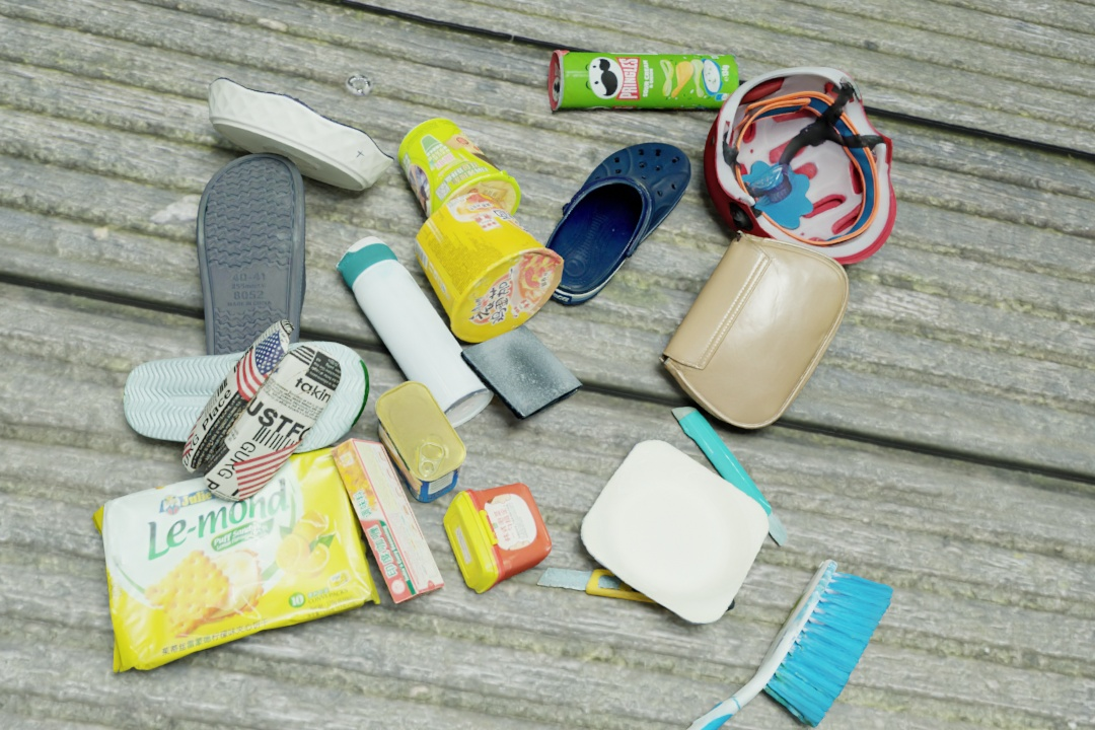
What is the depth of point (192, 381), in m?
0.869
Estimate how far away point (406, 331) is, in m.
0.954
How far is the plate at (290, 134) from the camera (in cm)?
100.2
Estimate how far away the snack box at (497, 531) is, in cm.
90.1
